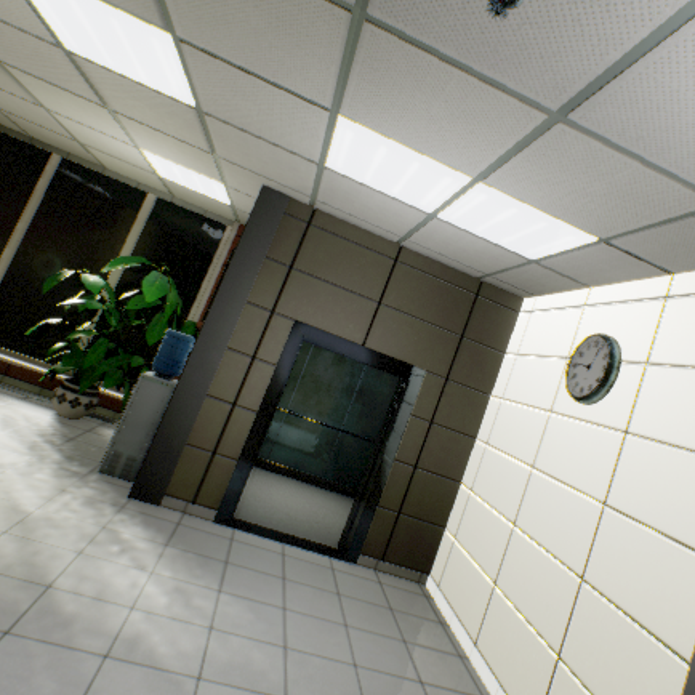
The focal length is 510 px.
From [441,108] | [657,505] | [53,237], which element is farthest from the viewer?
[53,237]

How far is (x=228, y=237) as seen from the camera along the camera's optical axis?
789 centimetres

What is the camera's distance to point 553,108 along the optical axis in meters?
2.17

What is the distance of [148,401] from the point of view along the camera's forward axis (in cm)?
555

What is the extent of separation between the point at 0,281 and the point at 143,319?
215 cm

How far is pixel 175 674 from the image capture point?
303 cm

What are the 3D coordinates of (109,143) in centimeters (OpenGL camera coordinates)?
(-272, 240, -611)

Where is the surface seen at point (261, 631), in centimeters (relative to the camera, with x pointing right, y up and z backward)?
(-55, -190, -371)

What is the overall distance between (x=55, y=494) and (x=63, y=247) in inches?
174

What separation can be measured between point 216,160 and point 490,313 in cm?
331

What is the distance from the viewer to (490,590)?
4368 mm

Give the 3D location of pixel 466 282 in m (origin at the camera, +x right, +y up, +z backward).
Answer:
(1.36, 0.74, -5.60)

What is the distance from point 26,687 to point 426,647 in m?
2.78

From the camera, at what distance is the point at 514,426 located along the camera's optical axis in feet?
16.1

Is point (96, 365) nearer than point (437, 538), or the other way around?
point (437, 538)

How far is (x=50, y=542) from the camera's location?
3.95 metres

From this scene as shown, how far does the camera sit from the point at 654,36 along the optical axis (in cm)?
159

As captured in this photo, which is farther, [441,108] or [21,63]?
[21,63]

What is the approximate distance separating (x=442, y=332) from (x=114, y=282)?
16.5 ft

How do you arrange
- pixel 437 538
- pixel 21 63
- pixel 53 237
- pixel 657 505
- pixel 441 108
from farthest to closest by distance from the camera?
1. pixel 53 237
2. pixel 437 538
3. pixel 21 63
4. pixel 657 505
5. pixel 441 108

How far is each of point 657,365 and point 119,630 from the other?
12.1ft

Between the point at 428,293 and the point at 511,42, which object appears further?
the point at 428,293

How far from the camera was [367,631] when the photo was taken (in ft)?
13.8
